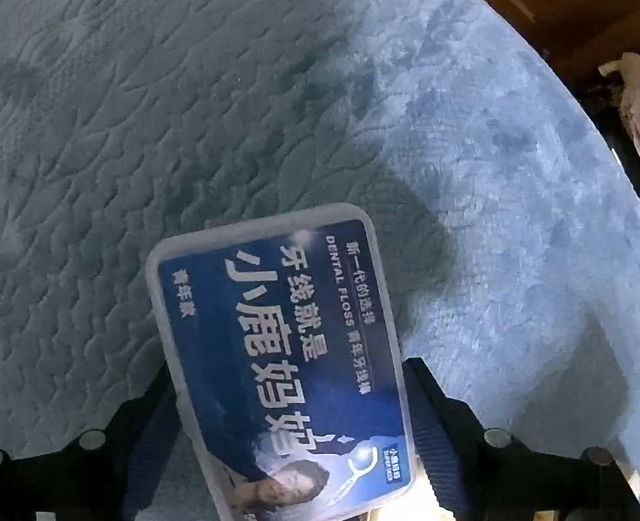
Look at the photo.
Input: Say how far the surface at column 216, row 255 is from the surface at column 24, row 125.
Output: Approximately 0.098 metres
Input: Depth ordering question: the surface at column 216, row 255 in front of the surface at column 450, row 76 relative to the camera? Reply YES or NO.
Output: YES
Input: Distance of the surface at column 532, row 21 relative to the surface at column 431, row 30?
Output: Approximately 1.009 metres
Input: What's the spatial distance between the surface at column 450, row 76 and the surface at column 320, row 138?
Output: Approximately 0.067 metres
